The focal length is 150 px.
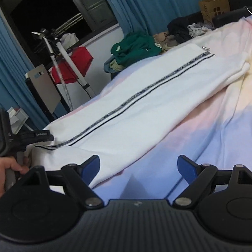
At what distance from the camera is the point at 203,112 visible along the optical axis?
0.884 ft

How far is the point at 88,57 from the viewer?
126.7cm

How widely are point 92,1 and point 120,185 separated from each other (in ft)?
6.30

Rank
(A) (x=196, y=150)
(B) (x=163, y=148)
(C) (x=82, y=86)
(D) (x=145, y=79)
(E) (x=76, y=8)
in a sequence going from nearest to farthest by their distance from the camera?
(A) (x=196, y=150), (B) (x=163, y=148), (D) (x=145, y=79), (C) (x=82, y=86), (E) (x=76, y=8)

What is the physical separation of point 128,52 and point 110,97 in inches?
35.75

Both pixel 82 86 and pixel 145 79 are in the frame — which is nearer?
pixel 145 79

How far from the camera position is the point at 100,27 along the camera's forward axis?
146.4 centimetres

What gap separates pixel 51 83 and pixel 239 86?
1315 millimetres

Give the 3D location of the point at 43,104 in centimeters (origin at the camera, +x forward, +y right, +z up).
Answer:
(98.7, -59.8, 15.1)

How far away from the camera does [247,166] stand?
0.509 ft

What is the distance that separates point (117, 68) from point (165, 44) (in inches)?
18.91

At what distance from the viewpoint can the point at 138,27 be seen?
1.37m

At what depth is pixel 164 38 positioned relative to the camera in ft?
4.19

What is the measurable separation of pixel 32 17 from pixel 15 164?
207.1cm

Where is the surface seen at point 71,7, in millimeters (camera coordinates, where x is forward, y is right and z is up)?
(1360, -696, 1423)

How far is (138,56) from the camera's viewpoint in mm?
1118

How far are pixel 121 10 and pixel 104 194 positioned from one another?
160.8 cm

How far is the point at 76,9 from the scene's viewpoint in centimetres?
139.3

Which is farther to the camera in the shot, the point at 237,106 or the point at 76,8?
the point at 76,8

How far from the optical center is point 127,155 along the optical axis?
0.28 m

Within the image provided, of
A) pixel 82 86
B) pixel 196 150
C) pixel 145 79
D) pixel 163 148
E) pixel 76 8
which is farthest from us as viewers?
pixel 76 8

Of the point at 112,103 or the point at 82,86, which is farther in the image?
the point at 82,86

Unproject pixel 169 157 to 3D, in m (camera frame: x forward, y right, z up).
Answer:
(0.243, 0.071, -0.052)
